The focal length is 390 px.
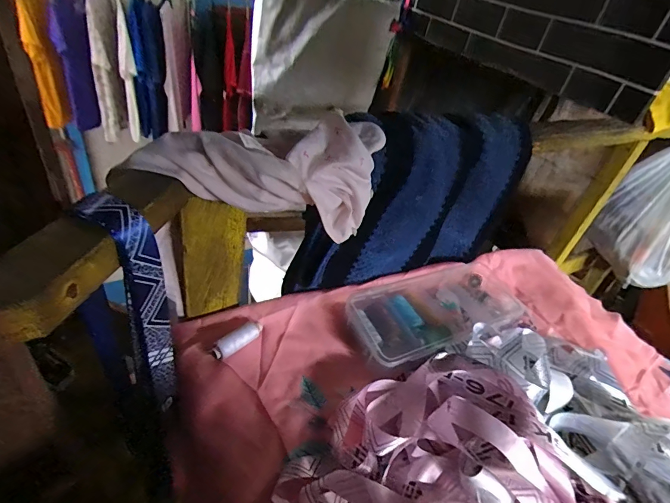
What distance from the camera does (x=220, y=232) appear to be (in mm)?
404

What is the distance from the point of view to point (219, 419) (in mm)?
393

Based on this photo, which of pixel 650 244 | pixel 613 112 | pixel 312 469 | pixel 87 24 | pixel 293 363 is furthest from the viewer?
pixel 87 24

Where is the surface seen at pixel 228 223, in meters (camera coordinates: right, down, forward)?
(-0.110, -0.029, 0.401)

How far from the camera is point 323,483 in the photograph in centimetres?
32.5

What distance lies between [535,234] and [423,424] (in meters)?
1.921

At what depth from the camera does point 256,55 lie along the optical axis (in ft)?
3.353

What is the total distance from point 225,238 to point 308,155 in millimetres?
134

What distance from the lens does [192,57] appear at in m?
1.928

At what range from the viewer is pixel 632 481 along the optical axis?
0.407m

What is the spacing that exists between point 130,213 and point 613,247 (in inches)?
49.88

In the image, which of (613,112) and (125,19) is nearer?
(613,112)

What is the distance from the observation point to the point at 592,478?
383 millimetres

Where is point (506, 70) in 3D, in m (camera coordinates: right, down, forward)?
(0.401, -0.424, 0.901)

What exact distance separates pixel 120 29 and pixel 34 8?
29.0 centimetres

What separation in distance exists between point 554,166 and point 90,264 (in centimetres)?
210.6

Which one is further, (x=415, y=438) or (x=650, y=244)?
(x=650, y=244)

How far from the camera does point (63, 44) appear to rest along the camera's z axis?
5.059ft

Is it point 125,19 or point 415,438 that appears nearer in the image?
point 415,438

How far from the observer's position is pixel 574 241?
2.992 ft

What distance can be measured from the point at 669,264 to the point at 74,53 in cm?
218.5

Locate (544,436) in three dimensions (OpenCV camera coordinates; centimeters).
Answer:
(20.5, 18.1, 37.8)

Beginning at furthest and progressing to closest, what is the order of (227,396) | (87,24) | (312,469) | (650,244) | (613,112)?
(87,24) > (650,244) > (613,112) > (227,396) > (312,469)
